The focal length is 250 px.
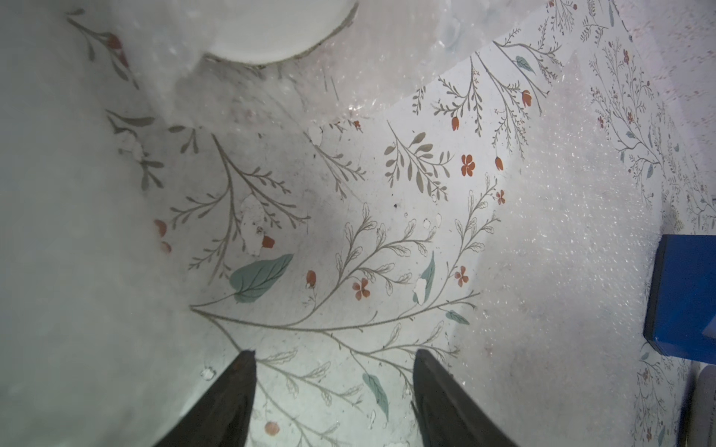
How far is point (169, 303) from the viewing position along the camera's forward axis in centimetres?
10.6

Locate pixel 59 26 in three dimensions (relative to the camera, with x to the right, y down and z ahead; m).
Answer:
(-0.109, -0.070, 0.095)

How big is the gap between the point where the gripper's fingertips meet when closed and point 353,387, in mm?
57

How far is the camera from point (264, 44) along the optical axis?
124 millimetres

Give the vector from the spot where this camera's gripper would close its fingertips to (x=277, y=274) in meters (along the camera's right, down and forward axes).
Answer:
(-0.033, -0.025, 0.030)

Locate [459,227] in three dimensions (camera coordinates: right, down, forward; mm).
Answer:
(83, 4, 178)

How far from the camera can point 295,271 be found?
0.129 meters

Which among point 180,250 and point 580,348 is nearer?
point 180,250

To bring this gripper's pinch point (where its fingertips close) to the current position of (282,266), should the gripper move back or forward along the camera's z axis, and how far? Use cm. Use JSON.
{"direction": "forward", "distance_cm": 3.1}

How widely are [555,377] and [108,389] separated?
0.997 ft

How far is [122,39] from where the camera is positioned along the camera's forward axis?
0.337 feet

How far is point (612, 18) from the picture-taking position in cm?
28.0

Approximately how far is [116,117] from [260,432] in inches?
5.69

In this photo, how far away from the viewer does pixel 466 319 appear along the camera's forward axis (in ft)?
0.579

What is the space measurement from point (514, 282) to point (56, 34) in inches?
11.43

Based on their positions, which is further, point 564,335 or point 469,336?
point 564,335

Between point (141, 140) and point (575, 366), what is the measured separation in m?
0.355

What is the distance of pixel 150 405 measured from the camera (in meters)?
0.101

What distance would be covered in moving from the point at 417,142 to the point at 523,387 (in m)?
0.199

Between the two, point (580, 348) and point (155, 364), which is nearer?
point (155, 364)

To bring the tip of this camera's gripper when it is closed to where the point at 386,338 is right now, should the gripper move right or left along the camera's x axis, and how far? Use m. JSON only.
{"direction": "right", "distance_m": 0.026}

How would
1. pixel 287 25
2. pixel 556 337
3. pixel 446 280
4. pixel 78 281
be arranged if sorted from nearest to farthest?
pixel 78 281 → pixel 287 25 → pixel 446 280 → pixel 556 337

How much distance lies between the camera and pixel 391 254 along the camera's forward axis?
0.502 feet

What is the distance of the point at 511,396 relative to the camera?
19.1 cm

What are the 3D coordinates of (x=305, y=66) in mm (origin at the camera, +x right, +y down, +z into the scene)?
(-20, -77, 133)

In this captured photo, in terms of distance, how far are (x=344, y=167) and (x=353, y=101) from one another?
0.037 metres

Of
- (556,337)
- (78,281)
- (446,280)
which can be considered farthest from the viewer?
(556,337)
